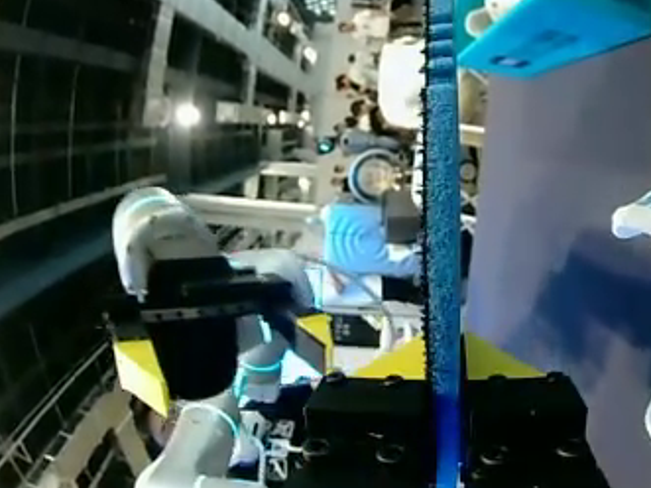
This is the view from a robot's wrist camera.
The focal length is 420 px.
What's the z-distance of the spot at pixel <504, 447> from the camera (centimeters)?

6.9 centimeters

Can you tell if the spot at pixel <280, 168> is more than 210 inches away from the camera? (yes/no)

yes

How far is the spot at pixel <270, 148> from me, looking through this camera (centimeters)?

775.7 centimeters

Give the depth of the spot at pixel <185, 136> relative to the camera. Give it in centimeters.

702.5 centimeters

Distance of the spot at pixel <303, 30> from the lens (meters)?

7.365 meters

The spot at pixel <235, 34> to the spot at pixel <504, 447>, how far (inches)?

330.8 inches

